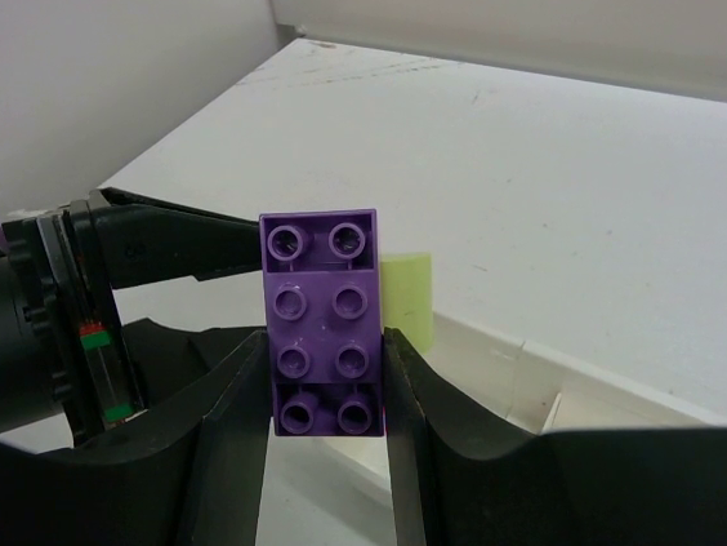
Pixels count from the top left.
Operator: Compare the depth of the spot at (377, 76) and the spot at (18, 409). Which is farther? Format: JSON
Robot: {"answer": "spot at (377, 76)"}
Operator: what depth is the spot at (214, 404) at
[millimetres] No need to be exact. Format: JSON
Robot: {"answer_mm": 91}
Operator: what depth is the spot at (79, 384) at
[millimetres] No need to be exact. Format: JSON
Robot: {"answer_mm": 141}
Operator: nearer the camera? the spot at (667, 293) or the spot at (21, 69)
Format: JSON
Robot: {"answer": "spot at (667, 293)"}
Operator: What is the distance between the camera and the spot at (415, 360) (millimetres)? No need to be exact. Format: JSON
Robot: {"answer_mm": 117}
